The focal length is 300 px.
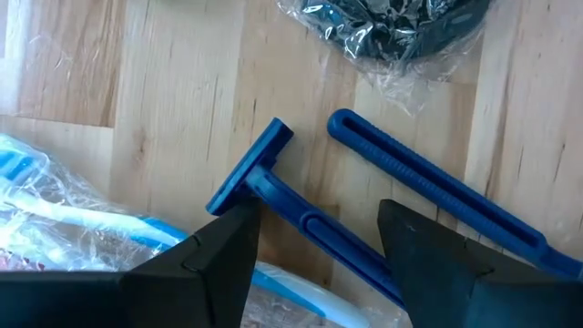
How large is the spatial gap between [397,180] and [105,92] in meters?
0.111

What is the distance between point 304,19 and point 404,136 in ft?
0.181

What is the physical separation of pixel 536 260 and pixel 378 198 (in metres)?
0.053

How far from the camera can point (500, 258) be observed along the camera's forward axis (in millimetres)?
63

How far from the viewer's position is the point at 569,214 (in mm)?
108

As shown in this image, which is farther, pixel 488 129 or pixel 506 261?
pixel 488 129

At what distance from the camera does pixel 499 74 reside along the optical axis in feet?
0.354

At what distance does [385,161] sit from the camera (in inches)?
3.79

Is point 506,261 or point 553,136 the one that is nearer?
point 506,261

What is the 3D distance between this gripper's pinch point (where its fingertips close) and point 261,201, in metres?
0.023

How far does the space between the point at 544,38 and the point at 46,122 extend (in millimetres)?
186

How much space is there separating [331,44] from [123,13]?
0.078 m

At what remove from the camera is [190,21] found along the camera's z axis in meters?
0.106

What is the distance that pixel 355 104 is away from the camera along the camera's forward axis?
10.9 centimetres

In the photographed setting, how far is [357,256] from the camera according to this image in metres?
0.091

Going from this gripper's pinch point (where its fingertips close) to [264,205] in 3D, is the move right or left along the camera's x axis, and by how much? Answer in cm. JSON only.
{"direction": "left", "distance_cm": 2.0}

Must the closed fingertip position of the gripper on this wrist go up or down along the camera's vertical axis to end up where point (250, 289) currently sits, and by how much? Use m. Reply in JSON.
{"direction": "down", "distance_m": 0.021}

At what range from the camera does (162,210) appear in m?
0.107

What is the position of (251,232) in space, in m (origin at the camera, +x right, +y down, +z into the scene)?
(-0.013, 0.020, 0.090)

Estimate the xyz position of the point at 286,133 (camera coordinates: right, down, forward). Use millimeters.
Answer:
(-2, -11, 98)

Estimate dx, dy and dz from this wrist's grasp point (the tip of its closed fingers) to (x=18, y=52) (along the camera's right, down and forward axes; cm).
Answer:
(-11.4, -6.2, 0.1)

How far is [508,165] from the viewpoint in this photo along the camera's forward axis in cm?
10.9

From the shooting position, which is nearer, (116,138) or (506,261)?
(506,261)

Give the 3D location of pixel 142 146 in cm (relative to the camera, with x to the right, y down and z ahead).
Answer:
(-5.5, -0.8, 10.7)

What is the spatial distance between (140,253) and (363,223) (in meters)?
0.077
